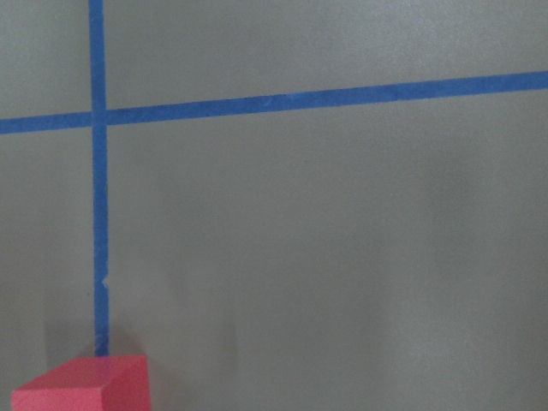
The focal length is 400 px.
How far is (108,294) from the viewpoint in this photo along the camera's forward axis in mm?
251

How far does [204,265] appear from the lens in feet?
0.798

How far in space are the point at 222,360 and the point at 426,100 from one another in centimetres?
19.6

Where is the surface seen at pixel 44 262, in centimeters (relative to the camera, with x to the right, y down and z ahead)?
(-15.0, 3.8, 25.8)

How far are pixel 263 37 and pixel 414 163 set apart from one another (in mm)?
118

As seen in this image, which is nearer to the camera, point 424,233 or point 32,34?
point 424,233

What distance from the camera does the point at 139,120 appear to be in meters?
0.251

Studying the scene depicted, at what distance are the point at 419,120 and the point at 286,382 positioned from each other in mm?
172

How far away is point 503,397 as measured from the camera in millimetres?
218

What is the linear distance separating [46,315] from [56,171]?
0.094 metres

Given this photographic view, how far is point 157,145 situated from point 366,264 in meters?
0.147

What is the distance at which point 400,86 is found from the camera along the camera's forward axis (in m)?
0.229

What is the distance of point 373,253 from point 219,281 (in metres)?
0.094

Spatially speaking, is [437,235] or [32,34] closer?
[437,235]

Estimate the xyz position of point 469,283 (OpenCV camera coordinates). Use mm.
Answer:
(110, 45, 222)

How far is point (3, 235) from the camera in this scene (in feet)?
0.861

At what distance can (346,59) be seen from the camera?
23.4cm

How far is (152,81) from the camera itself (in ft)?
0.820

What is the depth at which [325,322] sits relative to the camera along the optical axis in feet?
0.763

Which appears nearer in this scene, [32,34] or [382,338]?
[382,338]

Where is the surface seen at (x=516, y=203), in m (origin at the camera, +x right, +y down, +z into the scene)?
(0.135, 0.000, 0.220)
